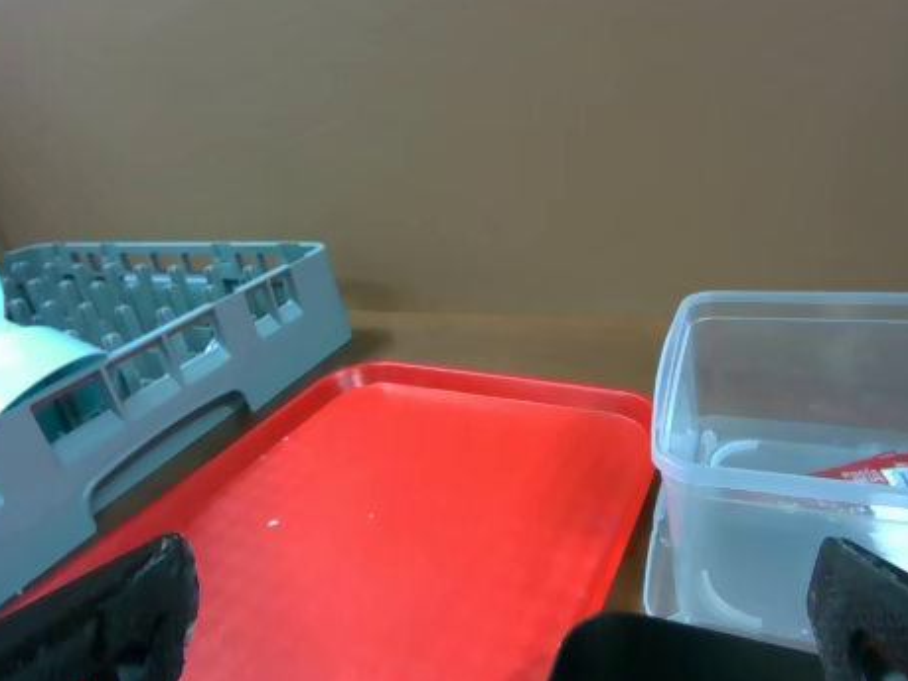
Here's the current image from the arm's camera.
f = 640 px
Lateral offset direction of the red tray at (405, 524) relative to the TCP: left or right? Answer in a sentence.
The red tray at (405, 524) is positioned to the gripper's left.
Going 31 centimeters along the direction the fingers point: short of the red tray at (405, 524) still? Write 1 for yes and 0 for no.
0
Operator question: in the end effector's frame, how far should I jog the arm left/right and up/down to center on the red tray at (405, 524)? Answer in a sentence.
The sideways and vertical offset from the gripper's axis to the red tray at (405, 524) is 6.1 centimeters to the left and 19.6 centimeters down.
